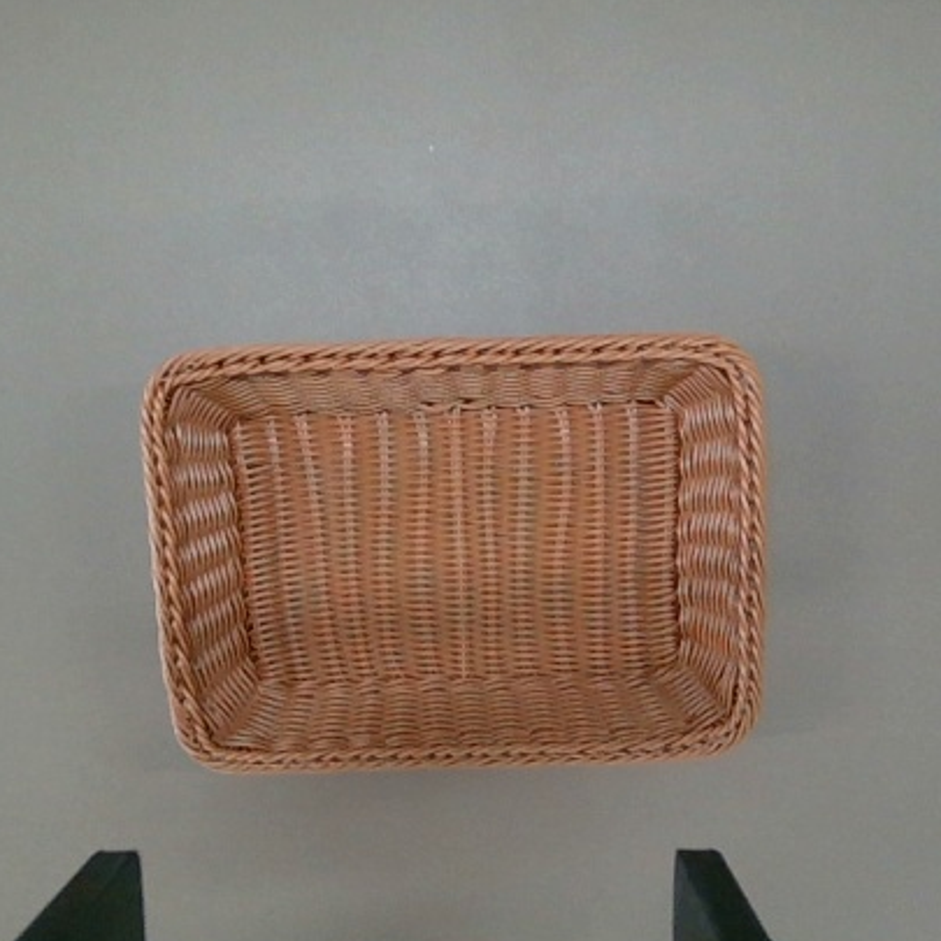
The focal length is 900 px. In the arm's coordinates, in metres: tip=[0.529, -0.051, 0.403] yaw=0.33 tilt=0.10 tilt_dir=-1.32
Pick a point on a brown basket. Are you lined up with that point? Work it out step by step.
Brown basket: at (740, 544)
Going straight down, the gripper lands at: (455, 512)
Offset right in the image ~ 0.163 m
Offset up in the image ~ -0.012 m
Image right, in the arm's axes = (cos(yaw), sin(yaw)) = (cos(0.33), sin(0.33)) = (0.946, 0.324)
Image up, in the arm's axes = (-sin(yaw), cos(yaw)) = (-0.324, 0.946)
Move = offset right * image right + offset up * image up = 0.163 * (0.946, 0.324) + (-0.012) * (-0.324, 0.946) = (0.158, 0.041) m
Target = tip + move = (0.529, -0.051) + (0.158, 0.041) = (0.687, -0.010) m
Length of the move = sqrt(0.158**2 + 0.041**2) = 0.163 m
Lined up (within 0.02 m)? 0.163 >= 0.02, so no
